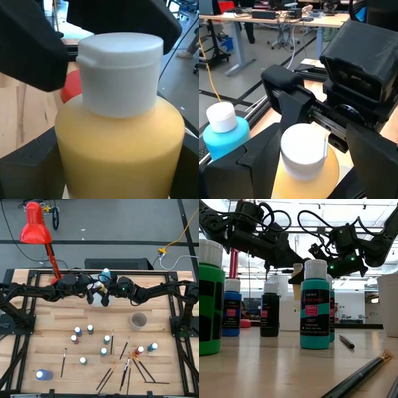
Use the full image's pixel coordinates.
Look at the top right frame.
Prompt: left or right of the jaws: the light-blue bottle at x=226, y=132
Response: left

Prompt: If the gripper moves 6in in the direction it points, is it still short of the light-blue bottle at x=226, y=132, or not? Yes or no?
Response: no

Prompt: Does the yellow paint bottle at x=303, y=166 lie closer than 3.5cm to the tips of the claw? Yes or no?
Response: yes

